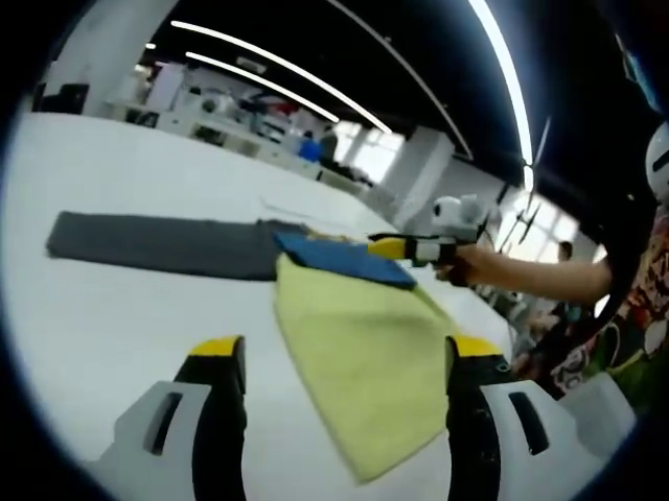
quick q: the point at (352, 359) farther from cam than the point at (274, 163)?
No.

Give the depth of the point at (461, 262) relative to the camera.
The point at (461, 262) sits about 0.318m away.

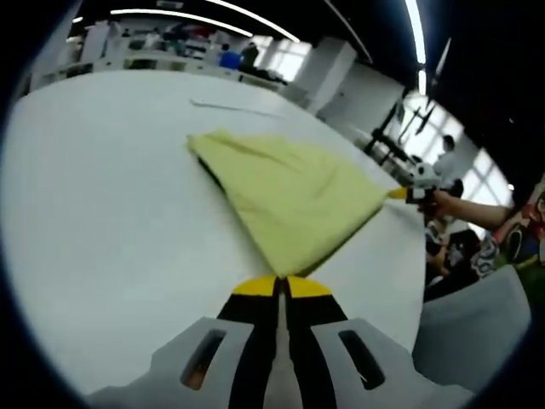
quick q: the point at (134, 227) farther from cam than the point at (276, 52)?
No.

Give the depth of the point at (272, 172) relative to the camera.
The point at (272, 172) sits about 0.226m away.

